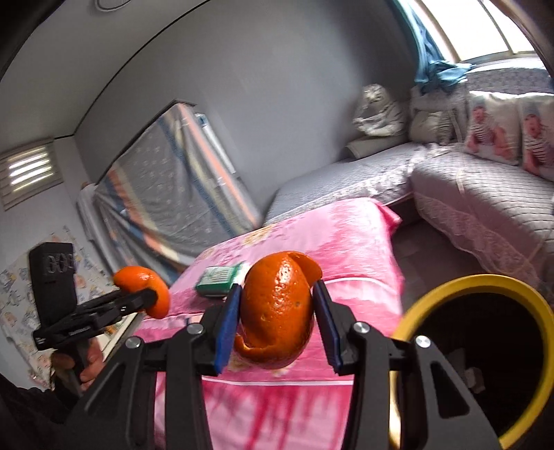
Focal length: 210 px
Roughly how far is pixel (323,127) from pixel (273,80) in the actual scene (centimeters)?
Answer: Approximately 70cm.
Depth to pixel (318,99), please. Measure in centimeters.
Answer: Approximately 173cm.
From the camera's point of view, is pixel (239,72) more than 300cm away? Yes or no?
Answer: No.
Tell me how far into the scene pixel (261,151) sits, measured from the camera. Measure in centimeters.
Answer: Approximately 200cm.
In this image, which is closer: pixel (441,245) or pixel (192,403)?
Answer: Pixel (192,403).
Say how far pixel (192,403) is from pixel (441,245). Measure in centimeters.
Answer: Approximately 129cm.
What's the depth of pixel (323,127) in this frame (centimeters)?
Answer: Approximately 185cm.
